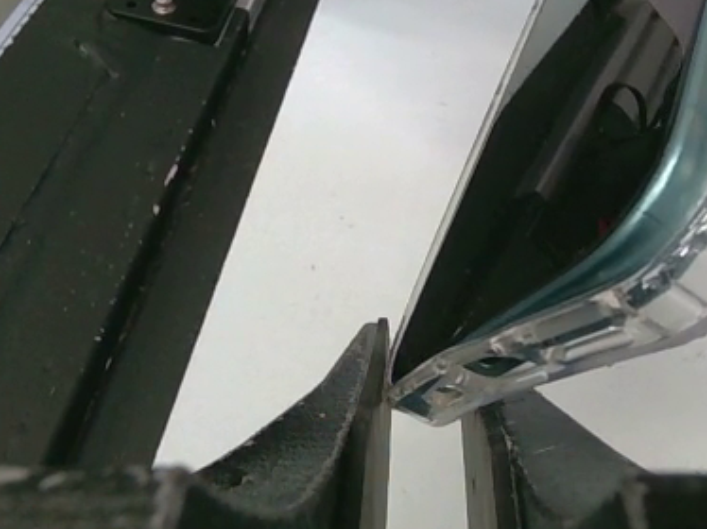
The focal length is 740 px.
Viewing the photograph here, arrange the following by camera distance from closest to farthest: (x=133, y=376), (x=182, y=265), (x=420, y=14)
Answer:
(x=133, y=376) < (x=182, y=265) < (x=420, y=14)

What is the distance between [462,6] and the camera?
52.9 cm

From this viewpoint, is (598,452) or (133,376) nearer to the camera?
(598,452)

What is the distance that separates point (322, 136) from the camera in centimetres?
43.7

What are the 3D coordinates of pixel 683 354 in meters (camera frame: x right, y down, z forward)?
(0.175, 0.048, 0.375)

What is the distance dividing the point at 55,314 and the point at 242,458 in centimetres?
28.7

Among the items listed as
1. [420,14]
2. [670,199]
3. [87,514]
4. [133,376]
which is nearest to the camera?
[87,514]

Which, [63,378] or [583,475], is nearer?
[583,475]

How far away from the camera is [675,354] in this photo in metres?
0.38

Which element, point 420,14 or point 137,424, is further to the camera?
point 420,14

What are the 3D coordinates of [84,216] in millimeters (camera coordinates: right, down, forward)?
(-132, -24, 380)

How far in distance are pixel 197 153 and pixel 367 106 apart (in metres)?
0.11

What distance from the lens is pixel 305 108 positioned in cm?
44.9

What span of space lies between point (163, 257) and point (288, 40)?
0.19 meters

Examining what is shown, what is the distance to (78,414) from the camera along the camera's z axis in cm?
32.6

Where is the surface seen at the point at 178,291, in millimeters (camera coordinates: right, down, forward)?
(-84, 13, 371)

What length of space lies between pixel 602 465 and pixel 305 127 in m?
0.38

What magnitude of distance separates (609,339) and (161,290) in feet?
1.04

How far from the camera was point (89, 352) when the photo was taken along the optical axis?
33.8 centimetres

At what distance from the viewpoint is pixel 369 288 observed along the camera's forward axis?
1.243ft

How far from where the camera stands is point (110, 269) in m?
0.36

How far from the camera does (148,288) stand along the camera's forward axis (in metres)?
0.37

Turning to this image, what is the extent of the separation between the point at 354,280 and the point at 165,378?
10.2cm
